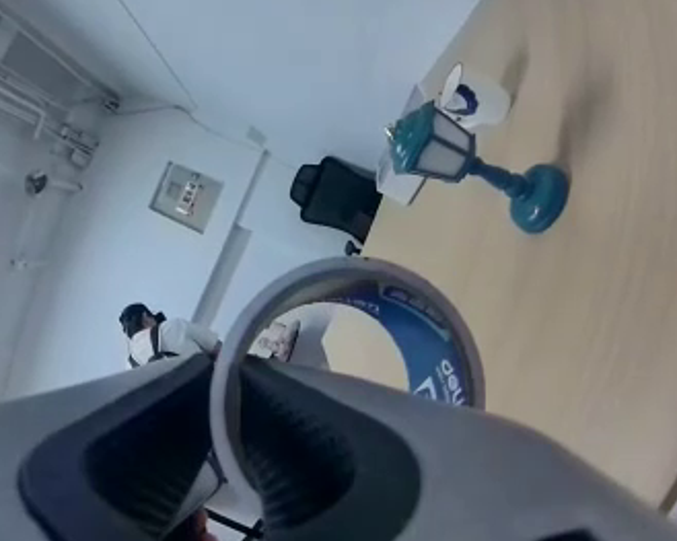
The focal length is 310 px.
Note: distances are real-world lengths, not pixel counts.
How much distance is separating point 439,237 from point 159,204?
8.060 ft

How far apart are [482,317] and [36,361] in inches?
149.48

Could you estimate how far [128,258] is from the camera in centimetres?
229.5

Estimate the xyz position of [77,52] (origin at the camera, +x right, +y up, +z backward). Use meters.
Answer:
(-1.787, 1.561, -1.312)

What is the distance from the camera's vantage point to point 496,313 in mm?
362

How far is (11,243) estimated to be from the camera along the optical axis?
1734 millimetres

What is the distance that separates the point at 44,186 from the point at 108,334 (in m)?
1.48

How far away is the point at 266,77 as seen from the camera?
4.432 feet

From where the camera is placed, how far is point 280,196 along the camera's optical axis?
245.0 cm

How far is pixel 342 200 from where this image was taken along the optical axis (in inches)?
89.80

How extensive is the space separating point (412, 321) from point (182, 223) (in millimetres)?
2606

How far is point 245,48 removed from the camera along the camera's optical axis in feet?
3.68

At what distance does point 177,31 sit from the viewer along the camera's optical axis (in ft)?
3.44

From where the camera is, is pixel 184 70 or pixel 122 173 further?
pixel 122 173

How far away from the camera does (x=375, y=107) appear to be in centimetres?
139.0

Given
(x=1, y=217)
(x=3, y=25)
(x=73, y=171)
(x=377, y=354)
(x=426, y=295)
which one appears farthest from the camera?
(x=73, y=171)

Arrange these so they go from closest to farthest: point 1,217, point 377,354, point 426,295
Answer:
point 426,295 < point 377,354 < point 1,217

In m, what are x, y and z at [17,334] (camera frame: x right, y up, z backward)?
(-3.189, -0.893, -2.122)

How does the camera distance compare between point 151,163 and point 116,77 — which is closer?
point 116,77

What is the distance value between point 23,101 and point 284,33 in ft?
6.49

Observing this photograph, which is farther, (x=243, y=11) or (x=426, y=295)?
(x=243, y=11)

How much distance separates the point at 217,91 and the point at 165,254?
1.45m

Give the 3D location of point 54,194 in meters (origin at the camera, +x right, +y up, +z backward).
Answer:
(-2.514, 0.601, -1.938)
